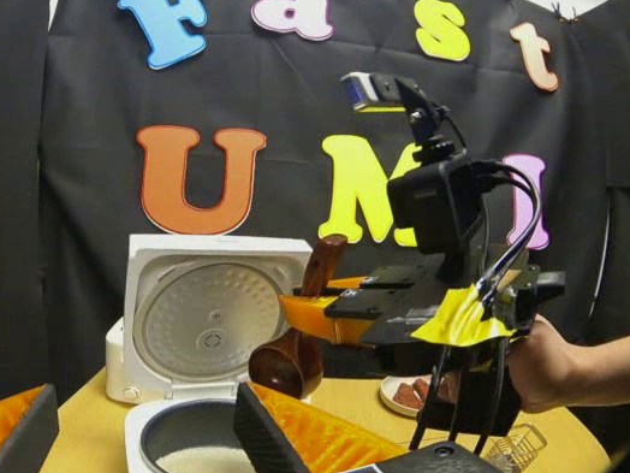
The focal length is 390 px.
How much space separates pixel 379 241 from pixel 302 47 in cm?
59.5

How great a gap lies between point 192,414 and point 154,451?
0.250 feet

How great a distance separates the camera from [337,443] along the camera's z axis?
105 mm

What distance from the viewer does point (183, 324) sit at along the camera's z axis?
42.0 centimetres

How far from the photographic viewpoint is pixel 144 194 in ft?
2.777

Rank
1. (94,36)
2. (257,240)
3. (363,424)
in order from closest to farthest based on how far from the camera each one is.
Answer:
(257,240), (363,424), (94,36)

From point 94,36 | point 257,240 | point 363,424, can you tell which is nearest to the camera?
point 257,240

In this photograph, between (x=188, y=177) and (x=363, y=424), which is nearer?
(x=363, y=424)

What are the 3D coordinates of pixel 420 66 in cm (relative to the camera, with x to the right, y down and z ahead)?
(33.8, -50.5, 95.8)

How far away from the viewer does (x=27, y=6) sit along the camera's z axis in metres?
0.586

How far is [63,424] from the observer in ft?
1.505

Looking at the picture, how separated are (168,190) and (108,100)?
1.019ft

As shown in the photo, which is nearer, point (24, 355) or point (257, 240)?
point (257, 240)

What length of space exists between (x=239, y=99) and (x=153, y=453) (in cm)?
86.6

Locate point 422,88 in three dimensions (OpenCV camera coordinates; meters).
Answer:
(0.332, -0.435, 0.967)

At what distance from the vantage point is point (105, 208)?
81.6cm

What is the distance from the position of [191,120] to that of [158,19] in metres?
0.350

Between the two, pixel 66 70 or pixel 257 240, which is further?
pixel 66 70

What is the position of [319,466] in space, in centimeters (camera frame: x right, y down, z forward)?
(0.9, 7.2, 9.2)

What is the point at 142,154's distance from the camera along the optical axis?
839mm

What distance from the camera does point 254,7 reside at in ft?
2.856

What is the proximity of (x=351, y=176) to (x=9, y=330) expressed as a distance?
3.096ft

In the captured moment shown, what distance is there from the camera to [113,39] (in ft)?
2.589
